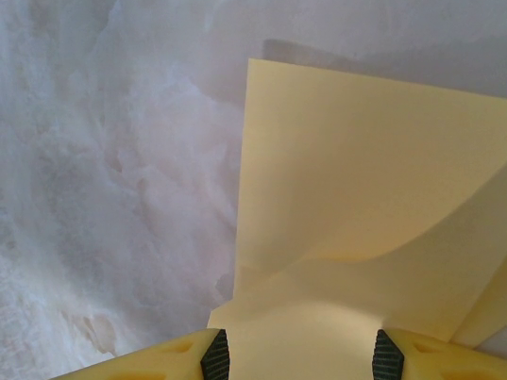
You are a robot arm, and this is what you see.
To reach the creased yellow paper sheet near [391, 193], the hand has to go right.
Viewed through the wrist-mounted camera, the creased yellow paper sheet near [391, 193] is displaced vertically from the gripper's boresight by 0.04 metres up.
